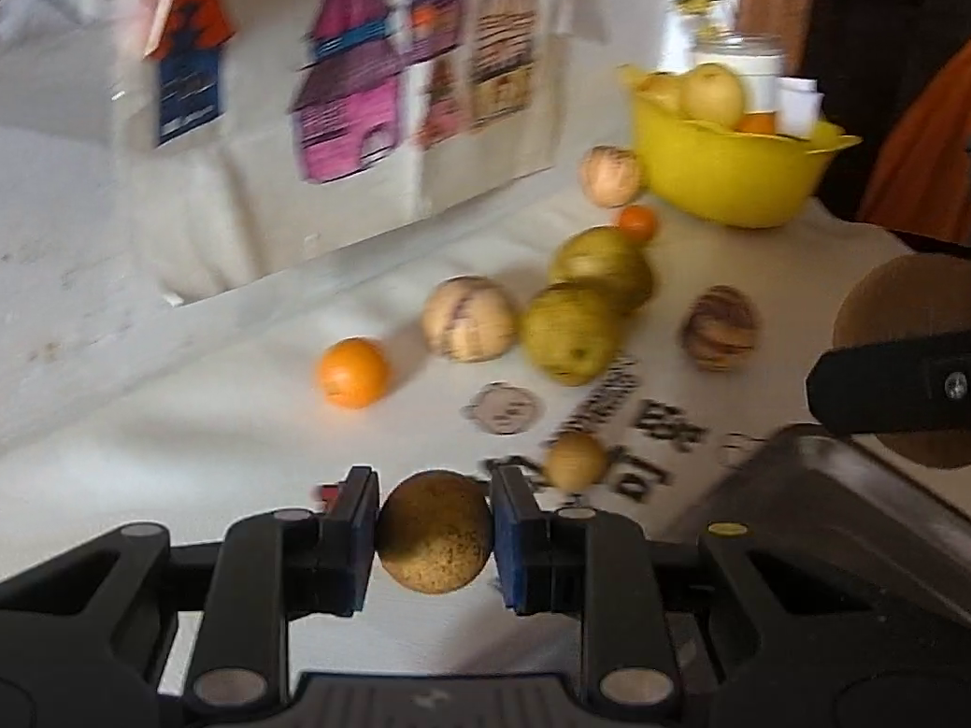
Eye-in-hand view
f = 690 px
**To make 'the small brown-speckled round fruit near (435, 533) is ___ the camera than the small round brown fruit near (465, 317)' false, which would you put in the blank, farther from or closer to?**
farther from

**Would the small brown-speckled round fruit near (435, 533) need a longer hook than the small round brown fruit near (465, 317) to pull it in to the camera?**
no

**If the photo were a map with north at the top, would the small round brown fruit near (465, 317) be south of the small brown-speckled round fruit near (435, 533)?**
no

